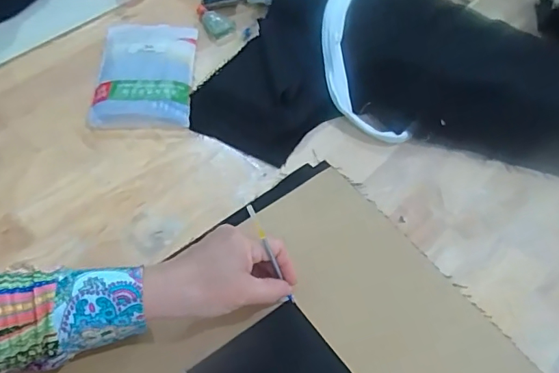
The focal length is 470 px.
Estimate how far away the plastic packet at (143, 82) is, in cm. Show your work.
Endpoints: (97, 78), (193, 77)
Actual size ≈ 12.0 cm
Apparent size = √((193 - 97)² + (78 - 77)²) = 96 px
Depth = focal length × actual size / apparent size = 470 × 12.0 / 96 = 58.8 cm
